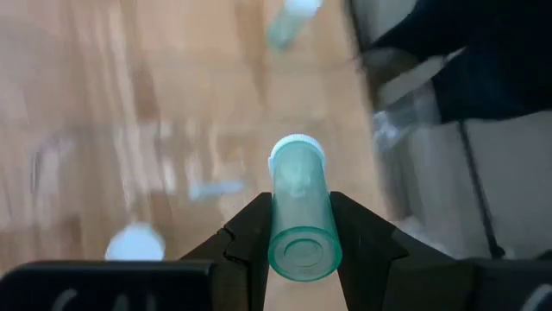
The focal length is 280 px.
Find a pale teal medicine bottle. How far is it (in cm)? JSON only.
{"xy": [301, 207], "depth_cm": 8.8}
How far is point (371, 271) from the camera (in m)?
0.067
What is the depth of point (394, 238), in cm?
6.8
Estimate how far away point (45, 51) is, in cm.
19.4
